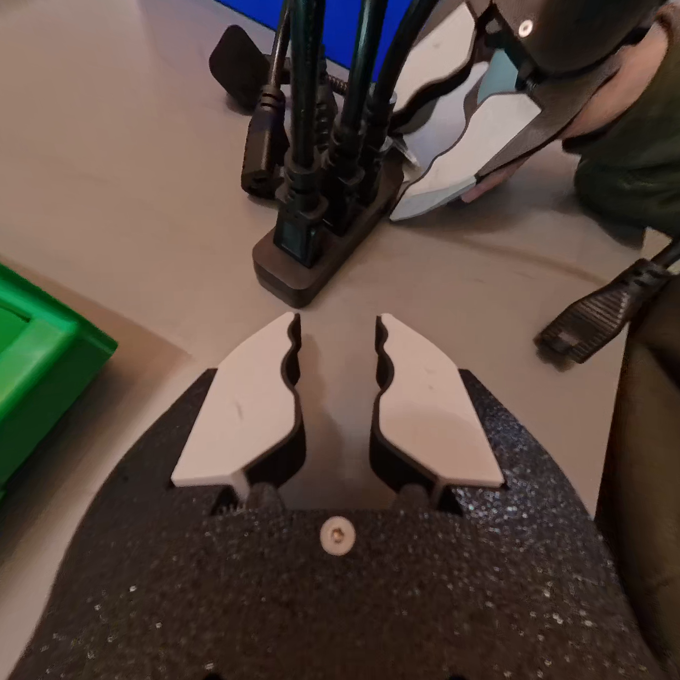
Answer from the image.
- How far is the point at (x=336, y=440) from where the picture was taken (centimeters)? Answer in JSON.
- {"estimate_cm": 15.2}
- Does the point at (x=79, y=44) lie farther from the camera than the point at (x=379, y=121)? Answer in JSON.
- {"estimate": true}
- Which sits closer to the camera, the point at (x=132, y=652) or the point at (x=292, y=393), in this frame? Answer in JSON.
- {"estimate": "point at (x=132, y=652)"}
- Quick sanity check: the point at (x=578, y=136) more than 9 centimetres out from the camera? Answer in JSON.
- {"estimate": true}
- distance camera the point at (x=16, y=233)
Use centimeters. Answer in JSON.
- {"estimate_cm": 15.7}
